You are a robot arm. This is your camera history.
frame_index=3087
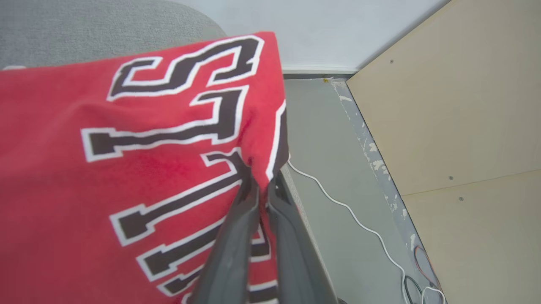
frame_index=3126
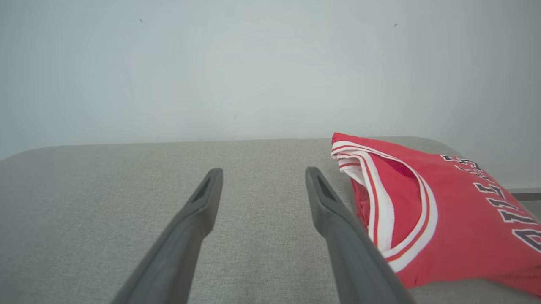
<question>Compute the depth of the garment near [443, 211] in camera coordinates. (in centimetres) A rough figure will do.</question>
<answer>Approx. 19 centimeters.</answer>
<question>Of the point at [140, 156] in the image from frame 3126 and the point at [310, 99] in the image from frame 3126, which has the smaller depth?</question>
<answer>The point at [140, 156] in the image from frame 3126.</answer>
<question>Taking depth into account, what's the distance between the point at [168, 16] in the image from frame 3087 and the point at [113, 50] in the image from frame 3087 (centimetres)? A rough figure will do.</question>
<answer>Approx. 9 centimeters.</answer>
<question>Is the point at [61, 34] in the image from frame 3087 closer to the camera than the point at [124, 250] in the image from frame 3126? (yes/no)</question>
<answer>Yes.</answer>
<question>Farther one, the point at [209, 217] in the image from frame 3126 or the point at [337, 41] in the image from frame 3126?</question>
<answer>The point at [337, 41] in the image from frame 3126.</answer>
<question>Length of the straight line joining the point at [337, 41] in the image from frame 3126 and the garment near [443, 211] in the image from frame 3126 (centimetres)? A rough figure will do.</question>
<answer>Approx. 42 centimeters.</answer>
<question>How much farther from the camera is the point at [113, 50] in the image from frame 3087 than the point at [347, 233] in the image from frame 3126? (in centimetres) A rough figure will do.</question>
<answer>12 centimeters.</answer>
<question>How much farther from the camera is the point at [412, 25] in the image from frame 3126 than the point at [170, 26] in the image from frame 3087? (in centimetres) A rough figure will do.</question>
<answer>19 centimeters.</answer>
